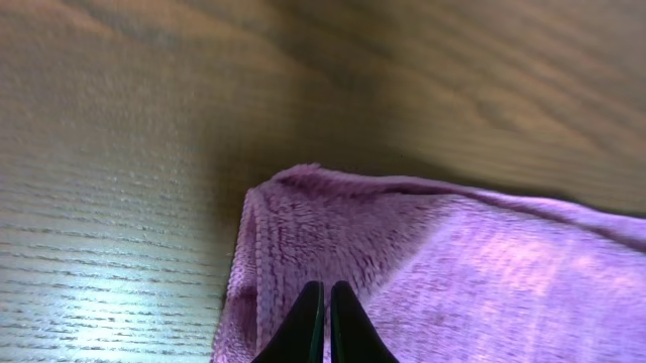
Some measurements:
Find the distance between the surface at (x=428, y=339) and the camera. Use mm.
The surface at (x=428, y=339) sits about 161 millimeters away.
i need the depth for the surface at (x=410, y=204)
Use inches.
Roughly 6.0 inches.
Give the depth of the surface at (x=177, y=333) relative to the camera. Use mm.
Approximately 131 millimeters.
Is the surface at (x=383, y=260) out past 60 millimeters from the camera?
yes
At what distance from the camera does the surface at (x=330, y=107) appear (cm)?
Looks like 14.7 centimeters.
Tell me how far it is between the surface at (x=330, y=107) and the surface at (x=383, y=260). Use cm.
Roughly 7.2 centimeters in a straight line.
